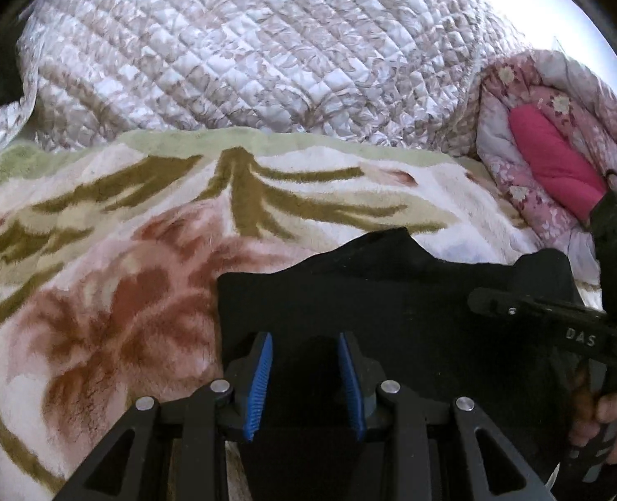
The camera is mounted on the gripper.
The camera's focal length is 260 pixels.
farther one between the surface at (104, 305) and the surface at (325, 232) = surface at (325, 232)
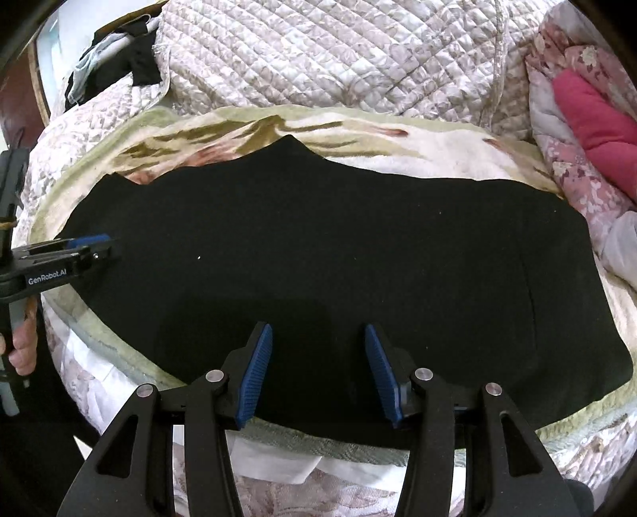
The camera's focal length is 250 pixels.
farther one between the surface at (127, 198) and the surface at (461, 243) = surface at (127, 198)
